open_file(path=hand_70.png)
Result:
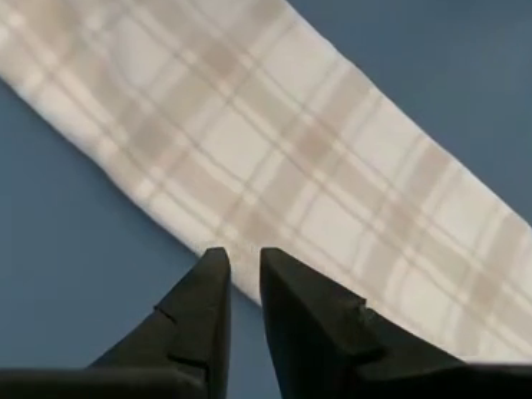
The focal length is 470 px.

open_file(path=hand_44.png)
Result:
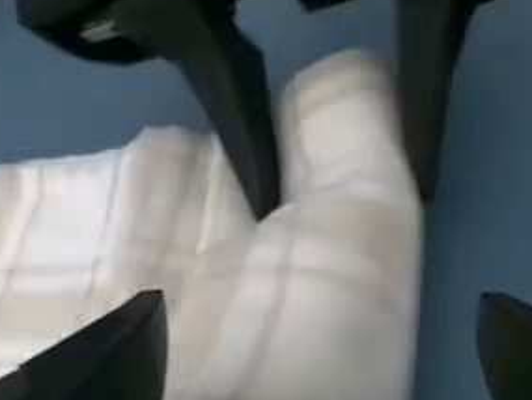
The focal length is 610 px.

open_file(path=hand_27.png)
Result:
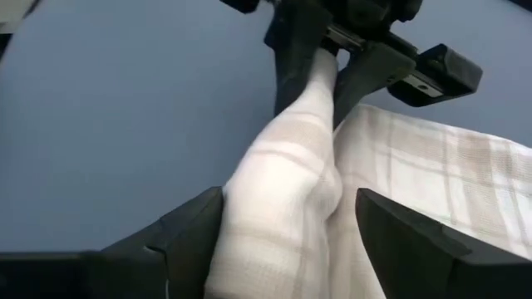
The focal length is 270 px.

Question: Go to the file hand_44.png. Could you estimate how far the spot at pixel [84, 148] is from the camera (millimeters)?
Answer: 293 millimetres

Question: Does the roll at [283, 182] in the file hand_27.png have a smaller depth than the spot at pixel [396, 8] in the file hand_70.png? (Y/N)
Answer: Y

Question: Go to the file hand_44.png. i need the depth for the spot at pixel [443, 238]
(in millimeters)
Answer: 208 millimetres

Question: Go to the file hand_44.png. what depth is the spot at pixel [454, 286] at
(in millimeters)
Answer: 195 millimetres

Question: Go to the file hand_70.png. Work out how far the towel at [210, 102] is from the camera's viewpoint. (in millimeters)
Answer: 289 millimetres

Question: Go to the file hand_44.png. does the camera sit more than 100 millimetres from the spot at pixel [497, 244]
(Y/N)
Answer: Y

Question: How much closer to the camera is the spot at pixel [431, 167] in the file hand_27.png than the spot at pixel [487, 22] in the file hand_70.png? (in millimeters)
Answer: 257 millimetres

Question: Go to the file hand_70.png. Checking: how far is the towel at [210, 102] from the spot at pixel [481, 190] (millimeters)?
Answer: 223 millimetres

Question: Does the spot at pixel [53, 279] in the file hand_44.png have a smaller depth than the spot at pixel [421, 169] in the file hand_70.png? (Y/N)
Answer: Y

